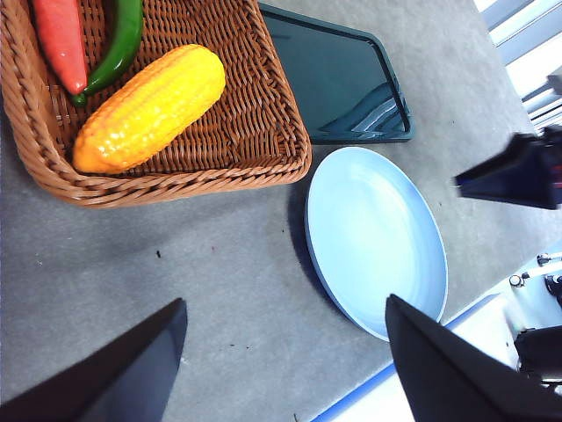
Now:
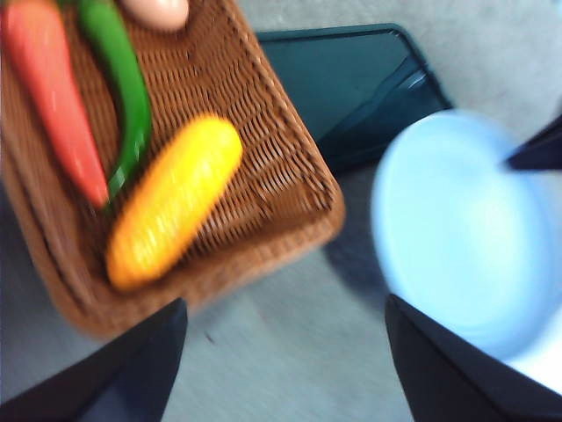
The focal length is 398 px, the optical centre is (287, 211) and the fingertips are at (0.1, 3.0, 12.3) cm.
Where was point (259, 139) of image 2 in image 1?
[241, 85]
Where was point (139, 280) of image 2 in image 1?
[106, 163]
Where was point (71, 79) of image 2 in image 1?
out of view
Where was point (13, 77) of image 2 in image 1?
out of view
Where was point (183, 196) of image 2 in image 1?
[164, 101]
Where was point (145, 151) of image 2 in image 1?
[128, 64]
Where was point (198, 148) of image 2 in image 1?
[186, 66]
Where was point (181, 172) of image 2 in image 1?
[166, 79]
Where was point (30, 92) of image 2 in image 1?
out of view
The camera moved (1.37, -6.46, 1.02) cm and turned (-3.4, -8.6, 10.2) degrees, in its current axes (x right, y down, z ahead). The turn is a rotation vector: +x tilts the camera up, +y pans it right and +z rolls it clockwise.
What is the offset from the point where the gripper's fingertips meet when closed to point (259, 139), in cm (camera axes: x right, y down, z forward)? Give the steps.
Match in image 1: (241, 85)
Lens distortion: small
With the camera's turn undone = (241, 85) rotated by (3.4, 8.6, -10.2) degrees = (276, 65)
Shift in y = 65 - 139 = -74 px
Pixels from centre = 65 - 211 = -146 px
Depth = (focal length * move down - pixels from centre * move ahead) / shift = (398 * (-6.46) - (-146) * 1.02) / (-74) = (-2571.08 - (-148.92)) / (-74) = -2422.16 / (-74) = 32.7 cm
Right of the camera = (x - centre x) * depth / focal length = (259 - 287) * 32.7 / 398 = -2.3 cm
Down from the camera = (y - centre y) * depth / focal length = (139 - 211) * 32.7 / 398 = -5.9 cm
From the fingertips = (right, down, depth) - fingertips = (-2.3, -5.9, 32.7) - (0.1, 3.0, 12.3) = (-2.4, -8.9, 20.4) cm
If I closed now, would that point be between the fingertips? no
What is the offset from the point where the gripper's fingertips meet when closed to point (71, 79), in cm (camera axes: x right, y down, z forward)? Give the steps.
Match in image 1: out of view, so can't triangulate
Depth by eye: about 27.1 cm
Right of the camera = (x - centre x) * depth / focal length = (71 - 287) * 27.1 / 398 = -14.7 cm
Down from the camera = (y - centre y) * depth / focal length = (79 - 211) * 27.1 / 398 = -9.0 cm
From the fingertips = (right, down, depth) - fingertips = (-14.7, -9.0, 27.1) - (0.1, 3.0, 12.3) = (-14.8, -12.0, 14.8) cm
If I closed now, would that point be between the fingertips? no
